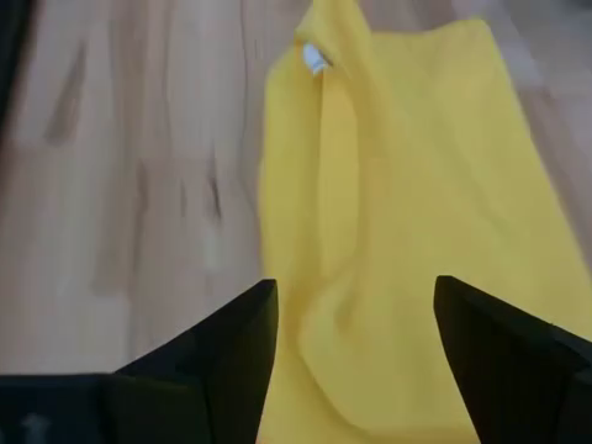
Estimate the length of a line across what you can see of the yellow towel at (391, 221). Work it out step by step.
Physical size ≈ 19.7 cm
Edges: (261, 221), (566, 223)
Apparent size = sqrt((566 - 261)^2 + (223 - 221)^2) = 305 px
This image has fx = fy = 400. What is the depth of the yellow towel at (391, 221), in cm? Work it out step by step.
Depth = focal length * physical size / apparent size = 400 * 19.7 / 305 = 25.8 cm
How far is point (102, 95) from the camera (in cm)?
30.0
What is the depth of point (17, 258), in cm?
24.2
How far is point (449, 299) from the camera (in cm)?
9.4
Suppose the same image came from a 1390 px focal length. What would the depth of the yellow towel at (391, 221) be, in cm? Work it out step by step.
Depth = focal length * physical size / apparent size = 1390 * 19.7 / 305 = 89.8 cm
